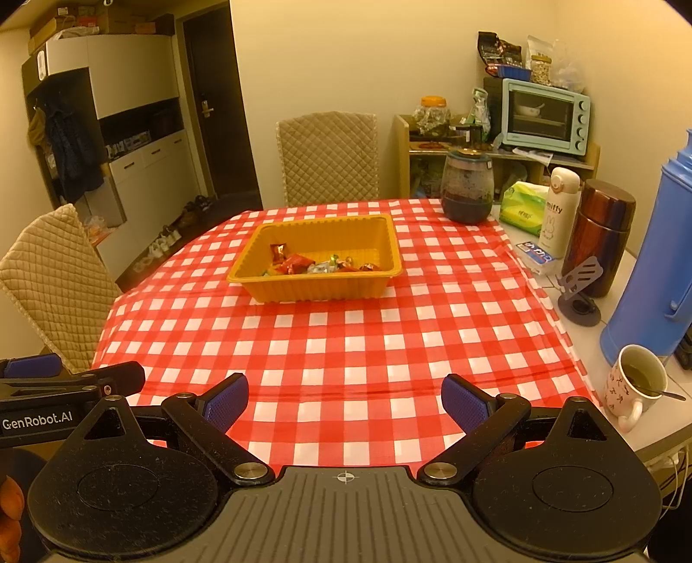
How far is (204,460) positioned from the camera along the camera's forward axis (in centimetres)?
6.2

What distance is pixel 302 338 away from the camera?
476 mm

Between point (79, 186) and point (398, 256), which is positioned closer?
point (398, 256)

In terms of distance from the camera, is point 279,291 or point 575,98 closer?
point 279,291

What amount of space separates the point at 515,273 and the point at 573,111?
1.12 m

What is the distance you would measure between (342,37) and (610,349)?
1.59m

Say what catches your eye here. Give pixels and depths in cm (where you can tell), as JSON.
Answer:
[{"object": "brown flask", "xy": [603, 234], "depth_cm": 41.5}, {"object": "blue thermos", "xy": [658, 260]}, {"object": "spoon", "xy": [636, 386]}, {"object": "dark jar", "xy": [467, 186], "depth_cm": 66.0}, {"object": "red checked cloth", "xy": [346, 338], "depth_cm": 46.8}, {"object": "white bottle", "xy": [558, 212], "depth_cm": 52.9}]

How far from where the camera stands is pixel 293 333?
484 millimetres

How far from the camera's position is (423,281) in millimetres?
553

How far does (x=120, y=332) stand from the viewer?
51.6cm

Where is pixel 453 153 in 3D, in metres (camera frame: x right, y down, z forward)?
(0.249, -0.334, 0.664)

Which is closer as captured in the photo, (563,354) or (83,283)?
(563,354)

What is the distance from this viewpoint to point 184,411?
79 millimetres

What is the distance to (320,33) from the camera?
3.765 ft

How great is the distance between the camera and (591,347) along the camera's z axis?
394 mm

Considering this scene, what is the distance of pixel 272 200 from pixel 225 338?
136.7cm

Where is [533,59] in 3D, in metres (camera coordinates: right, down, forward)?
(0.817, -1.041, 0.932)

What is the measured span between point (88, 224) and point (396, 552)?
2723mm
